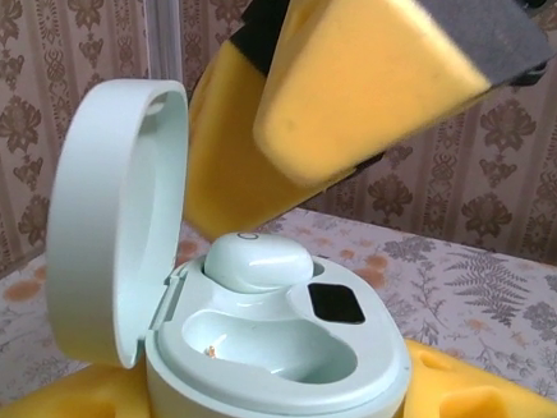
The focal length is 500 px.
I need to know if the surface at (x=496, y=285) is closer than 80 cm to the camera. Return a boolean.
true

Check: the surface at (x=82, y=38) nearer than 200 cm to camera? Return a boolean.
true

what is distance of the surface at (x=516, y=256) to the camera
about 73.5 cm

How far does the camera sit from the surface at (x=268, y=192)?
about 13.3 cm

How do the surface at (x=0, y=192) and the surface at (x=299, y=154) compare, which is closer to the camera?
the surface at (x=299, y=154)

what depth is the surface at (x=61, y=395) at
about 6.8 cm

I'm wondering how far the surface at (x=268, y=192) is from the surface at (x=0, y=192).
about 58.7 cm

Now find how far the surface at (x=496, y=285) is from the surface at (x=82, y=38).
about 63.1 cm

